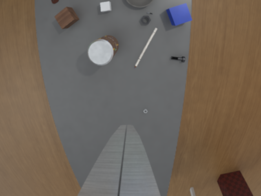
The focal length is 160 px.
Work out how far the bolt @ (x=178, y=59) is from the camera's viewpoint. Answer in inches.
19.0 inches or so.
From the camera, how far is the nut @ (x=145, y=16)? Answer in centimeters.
Around 43.3 centimeters.
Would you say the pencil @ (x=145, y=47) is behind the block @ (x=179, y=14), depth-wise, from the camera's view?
yep
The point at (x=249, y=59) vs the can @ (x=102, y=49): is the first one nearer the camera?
nope
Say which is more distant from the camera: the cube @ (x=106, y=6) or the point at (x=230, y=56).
The point at (x=230, y=56) is further away.
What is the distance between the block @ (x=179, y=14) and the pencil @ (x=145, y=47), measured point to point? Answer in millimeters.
About 142 millimeters, straight-line.
